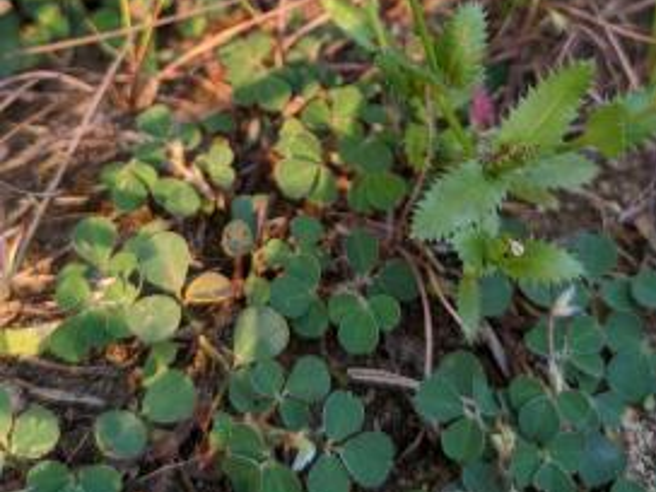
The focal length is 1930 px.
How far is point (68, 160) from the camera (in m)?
0.471
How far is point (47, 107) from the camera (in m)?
0.485
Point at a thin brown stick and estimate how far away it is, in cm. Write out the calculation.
Location: (66, 162)
Opposite edges: (8, 278), (124, 49)
Apparent span = √((124 - 8)² + (278 - 49)²) = 257 px
Actual span ≈ 6.1 cm
Distance from the camera = focal length × actual span / apparent span = 1930 × 6.1 / 257 = 45.8 cm
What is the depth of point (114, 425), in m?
0.414
